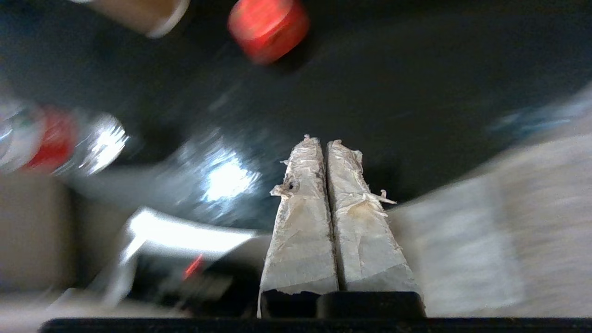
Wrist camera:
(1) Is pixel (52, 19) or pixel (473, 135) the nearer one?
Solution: Pixel (473, 135)
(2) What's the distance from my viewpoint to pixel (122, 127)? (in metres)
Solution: 0.381 m
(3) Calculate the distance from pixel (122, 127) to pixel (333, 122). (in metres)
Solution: 0.271 m
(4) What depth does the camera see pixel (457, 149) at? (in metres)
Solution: 0.279 m
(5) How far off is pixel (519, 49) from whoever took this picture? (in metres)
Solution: 0.271 m
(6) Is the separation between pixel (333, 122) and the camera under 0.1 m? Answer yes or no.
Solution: No
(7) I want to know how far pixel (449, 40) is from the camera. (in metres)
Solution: 0.287 m
